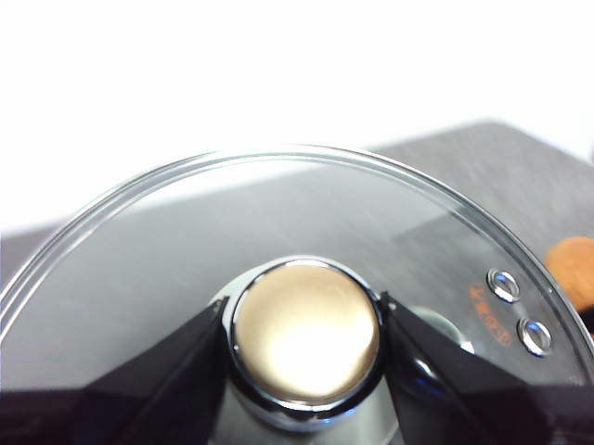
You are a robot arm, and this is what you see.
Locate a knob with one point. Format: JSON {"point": [306, 332]}
